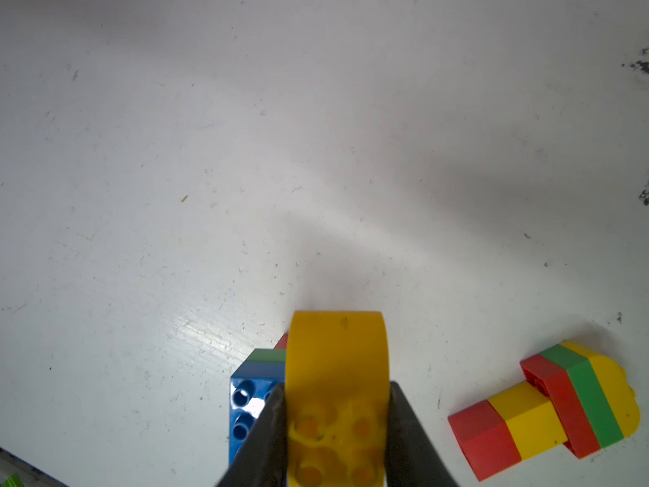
Is the yellow half-round plastic brick at pixel (337, 350) located more distant from the camera compared to the spot at (492, 42)? -> nope
Now find how far the spot at (441, 128) is from the yellow half-round plastic brick at pixel (337, 350). (Unit: centimeters) -> 23.0
In this photo, does the spot at (441, 128) lie less than 20 centimetres from the point the shot was taken from? -> nope
From where this photo was taken, how far away is the spot at (90, 274), in centimeters? -> 27.6
